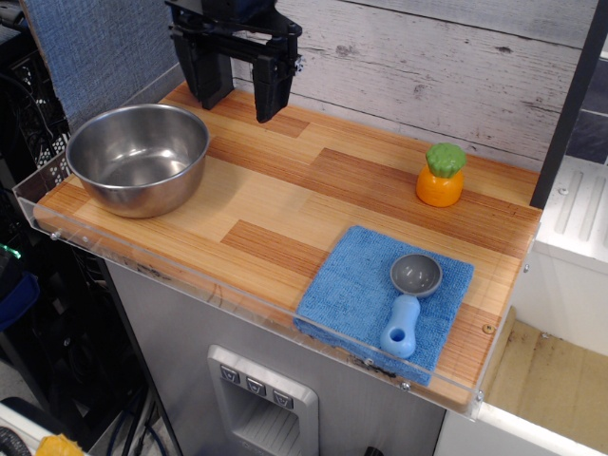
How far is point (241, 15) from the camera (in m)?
0.351
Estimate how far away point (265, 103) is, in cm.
37.6
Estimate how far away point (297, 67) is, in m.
0.361
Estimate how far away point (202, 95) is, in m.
0.412
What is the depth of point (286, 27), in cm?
34.7
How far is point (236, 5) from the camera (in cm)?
34.4
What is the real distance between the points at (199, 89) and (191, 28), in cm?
4.2
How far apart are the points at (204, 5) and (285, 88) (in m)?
0.074
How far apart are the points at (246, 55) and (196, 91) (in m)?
0.054
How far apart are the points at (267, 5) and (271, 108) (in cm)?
6.5
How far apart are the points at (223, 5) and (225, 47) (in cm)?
3.4
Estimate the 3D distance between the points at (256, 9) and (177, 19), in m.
0.060
